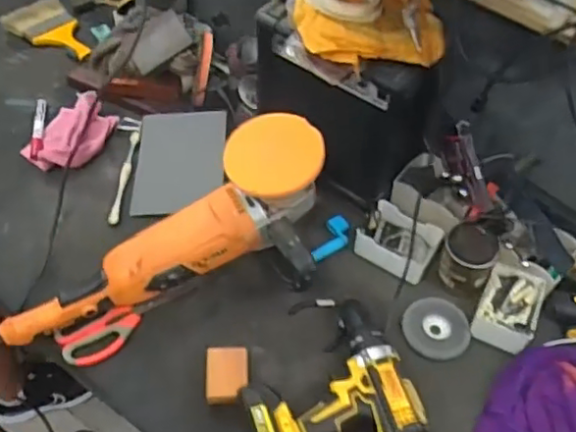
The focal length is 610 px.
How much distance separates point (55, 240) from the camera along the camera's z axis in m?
0.89

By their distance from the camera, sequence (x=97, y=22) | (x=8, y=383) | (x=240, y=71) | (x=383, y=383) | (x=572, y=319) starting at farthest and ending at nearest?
(x=8, y=383), (x=97, y=22), (x=240, y=71), (x=572, y=319), (x=383, y=383)

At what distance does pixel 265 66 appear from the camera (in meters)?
0.89

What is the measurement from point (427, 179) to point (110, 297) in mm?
485

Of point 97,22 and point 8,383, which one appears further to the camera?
point 8,383

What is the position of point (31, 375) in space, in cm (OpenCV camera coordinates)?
(-57.3, 35.7, 139.8)

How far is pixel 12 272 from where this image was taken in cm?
88.5

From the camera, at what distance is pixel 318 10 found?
2.541ft

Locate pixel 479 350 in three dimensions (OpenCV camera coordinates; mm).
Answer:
(259, 181, 821)

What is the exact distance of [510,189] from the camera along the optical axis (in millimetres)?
905

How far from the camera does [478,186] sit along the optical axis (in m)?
0.83

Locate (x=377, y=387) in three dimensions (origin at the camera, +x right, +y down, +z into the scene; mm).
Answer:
(108, 206, 736)

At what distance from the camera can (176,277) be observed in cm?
78.8

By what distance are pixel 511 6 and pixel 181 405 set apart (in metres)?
0.59

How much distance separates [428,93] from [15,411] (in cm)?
116.7

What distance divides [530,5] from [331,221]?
1.434ft

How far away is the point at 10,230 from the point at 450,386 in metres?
0.66

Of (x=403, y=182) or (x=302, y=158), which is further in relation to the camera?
(x=403, y=182)

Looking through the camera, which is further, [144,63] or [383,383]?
[144,63]

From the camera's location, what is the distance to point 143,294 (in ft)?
2.59

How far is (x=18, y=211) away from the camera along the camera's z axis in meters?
0.92

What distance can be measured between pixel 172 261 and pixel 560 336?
542 millimetres

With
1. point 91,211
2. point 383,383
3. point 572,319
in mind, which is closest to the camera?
point 383,383
